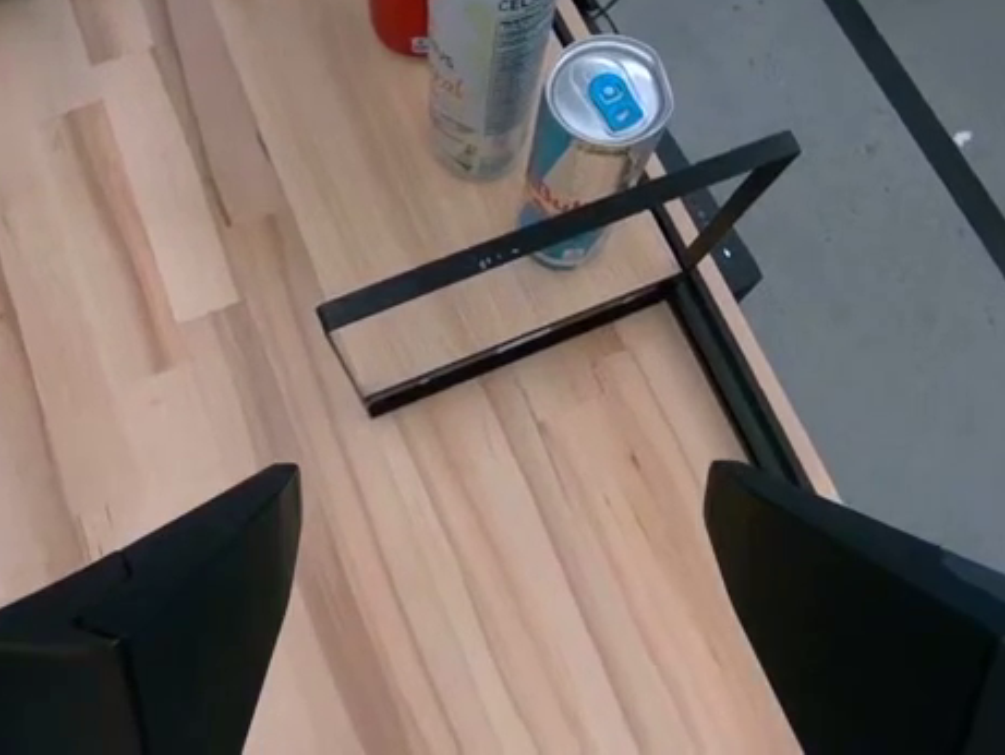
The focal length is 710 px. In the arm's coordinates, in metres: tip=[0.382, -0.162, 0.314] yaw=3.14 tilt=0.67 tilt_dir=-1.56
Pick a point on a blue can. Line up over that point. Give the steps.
Blue can: pixel (589, 121)
Spot straight below the gripper: (467, 564)
Offset right in the picture ≈ 0.047 m
Offset up in the picture ≈ 0.164 m
Picture right, in the arm's axes = (cos(yaw), sin(yaw)) = (cos(3.14), sin(3.14)) = (-1.000, 0.002)
Picture up, in the arm's axes = (-sin(yaw), cos(yaw)) = (-0.002, -1.000)
Move = offset right × picture right + offset up × picture up = 0.047 × (-1.000, 0.002) + 0.164 × (-0.002, -1.000) = (-0.047, -0.164) m
New position = tip + move = (0.382, -0.162) + (-0.047, -0.164) = (0.335, -0.326) m
Distance to move = √((-0.047)² + (-0.164)²) = 0.171 m
Lined up before the move (within 0.02 m)? 0.171 ≥ 0.02, so no
